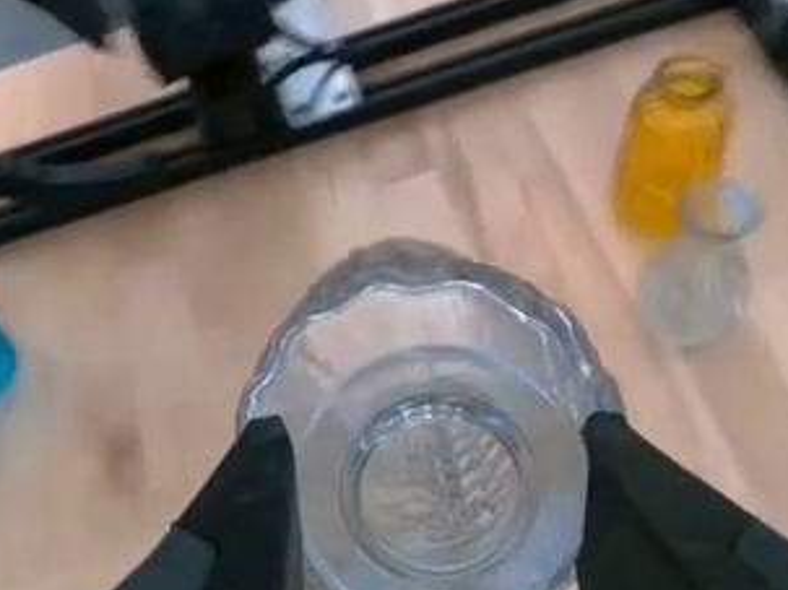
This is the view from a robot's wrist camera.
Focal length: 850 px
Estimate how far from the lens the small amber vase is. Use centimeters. 47.9 centimeters.
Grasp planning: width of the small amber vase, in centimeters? 5.5 centimeters.
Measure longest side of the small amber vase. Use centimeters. 11.1 centimeters.
